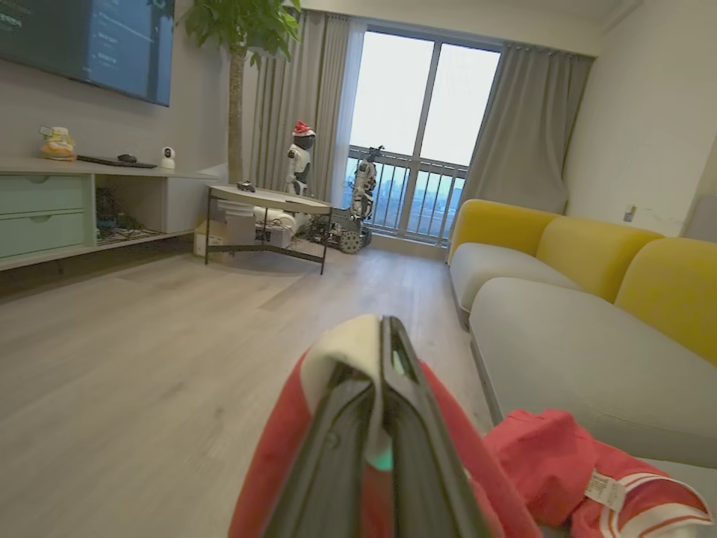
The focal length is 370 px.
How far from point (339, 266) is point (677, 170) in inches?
83.34

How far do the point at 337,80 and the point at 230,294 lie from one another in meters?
2.654

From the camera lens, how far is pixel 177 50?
2551 mm

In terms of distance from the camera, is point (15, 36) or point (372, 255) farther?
point (372, 255)

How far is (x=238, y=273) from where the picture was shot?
2.250 meters

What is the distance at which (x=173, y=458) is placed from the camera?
0.852m

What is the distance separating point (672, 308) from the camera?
1235mm

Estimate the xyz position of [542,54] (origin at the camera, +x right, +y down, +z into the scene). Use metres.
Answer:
(1.673, -1.951, 3.279)

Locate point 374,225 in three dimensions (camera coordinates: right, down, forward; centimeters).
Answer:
(18.2, -47.5, 411.6)

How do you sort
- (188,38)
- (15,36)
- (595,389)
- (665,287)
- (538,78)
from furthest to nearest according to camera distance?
(538,78) > (188,38) > (15,36) > (665,287) > (595,389)

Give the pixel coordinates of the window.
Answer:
(388, 95)

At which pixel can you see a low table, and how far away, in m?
(268, 202), 2.202 m

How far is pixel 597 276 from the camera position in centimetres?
175.3

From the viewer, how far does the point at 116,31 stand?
77.81 inches

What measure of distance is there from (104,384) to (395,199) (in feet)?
10.929

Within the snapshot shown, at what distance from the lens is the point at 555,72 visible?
3.241 meters

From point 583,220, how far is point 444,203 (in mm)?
1803

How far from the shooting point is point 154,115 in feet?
7.886

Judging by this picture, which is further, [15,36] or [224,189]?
[224,189]
